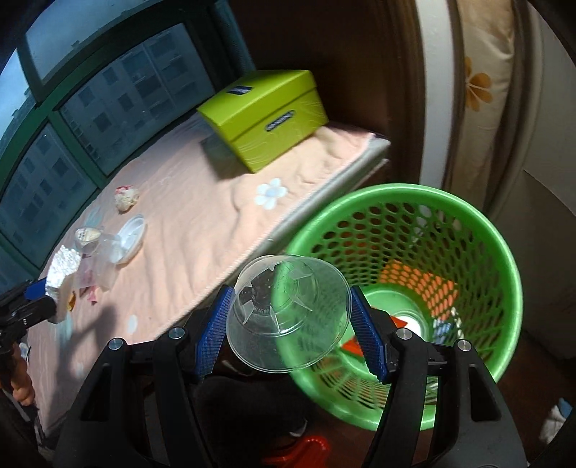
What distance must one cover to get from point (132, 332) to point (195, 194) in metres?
0.22

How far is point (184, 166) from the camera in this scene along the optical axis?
1.317 feet

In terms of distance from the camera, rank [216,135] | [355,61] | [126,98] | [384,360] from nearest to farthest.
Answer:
1. [384,360]
2. [355,61]
3. [216,135]
4. [126,98]

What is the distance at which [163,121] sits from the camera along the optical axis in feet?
2.23

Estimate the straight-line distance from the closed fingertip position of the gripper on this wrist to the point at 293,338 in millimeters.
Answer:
28

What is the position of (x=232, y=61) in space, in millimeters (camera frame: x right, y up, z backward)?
(-223, 666, -652)

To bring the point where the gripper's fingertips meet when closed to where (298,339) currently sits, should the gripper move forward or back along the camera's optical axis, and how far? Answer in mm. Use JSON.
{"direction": "back", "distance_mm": 19}

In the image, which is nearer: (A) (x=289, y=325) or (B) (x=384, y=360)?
(B) (x=384, y=360)

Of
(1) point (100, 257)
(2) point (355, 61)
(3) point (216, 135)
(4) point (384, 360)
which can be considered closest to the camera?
(4) point (384, 360)

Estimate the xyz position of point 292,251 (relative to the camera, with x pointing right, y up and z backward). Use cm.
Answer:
(0.3, -2.0, -23.7)

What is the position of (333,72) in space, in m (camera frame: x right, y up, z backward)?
(0.060, 0.220, -0.242)

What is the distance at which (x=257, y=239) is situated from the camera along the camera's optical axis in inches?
8.59

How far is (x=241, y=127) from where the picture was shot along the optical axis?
9.50 inches

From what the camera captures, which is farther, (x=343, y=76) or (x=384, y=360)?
(x=343, y=76)

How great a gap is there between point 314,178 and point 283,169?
0.05 metres

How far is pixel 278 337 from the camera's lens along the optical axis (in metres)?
0.11

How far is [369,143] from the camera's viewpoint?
25.9 centimetres

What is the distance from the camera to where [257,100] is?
0.753ft

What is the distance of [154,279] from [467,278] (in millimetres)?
407

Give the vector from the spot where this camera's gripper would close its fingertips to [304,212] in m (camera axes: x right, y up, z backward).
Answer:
(0.014, 0.058, -0.104)

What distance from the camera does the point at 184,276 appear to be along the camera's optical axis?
217 mm

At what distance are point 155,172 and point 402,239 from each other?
53.6 cm

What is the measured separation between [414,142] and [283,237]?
0.24 m

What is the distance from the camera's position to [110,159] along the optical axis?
610 mm

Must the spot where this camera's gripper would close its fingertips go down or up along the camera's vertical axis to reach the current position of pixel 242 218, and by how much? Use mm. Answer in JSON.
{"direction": "up", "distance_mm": 52}

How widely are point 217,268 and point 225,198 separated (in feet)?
0.35
